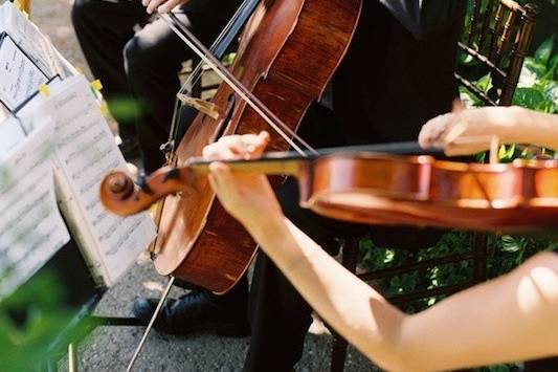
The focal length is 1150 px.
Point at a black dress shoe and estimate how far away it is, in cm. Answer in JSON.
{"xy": [194, 315], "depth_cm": 229.9}
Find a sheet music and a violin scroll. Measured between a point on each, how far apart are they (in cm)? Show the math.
Sheet music: at (89, 171), depth ~ 168.3 cm
Violin scroll: at (144, 190), depth ~ 153.7 cm
Difference across the image ~ 10.2 cm
Depth difference = 168.3 - 153.7 = 14.6 cm
Straight-line distance = sqrt(difference across the image**2 + depth difference**2) = sqrt(10.2**2 + 14.6**2) = 17.8 cm
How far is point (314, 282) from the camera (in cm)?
145.7
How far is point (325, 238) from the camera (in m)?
1.967
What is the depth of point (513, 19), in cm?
196.1
